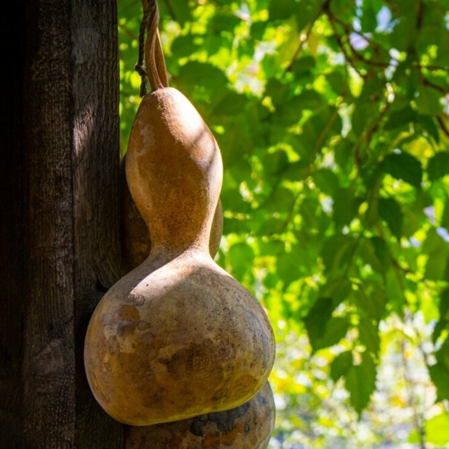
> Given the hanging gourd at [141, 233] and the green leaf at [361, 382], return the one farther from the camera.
The green leaf.
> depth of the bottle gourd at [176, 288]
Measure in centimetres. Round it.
Approx. 82 cm.
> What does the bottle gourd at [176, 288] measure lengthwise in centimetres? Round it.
Approx. 28 cm.
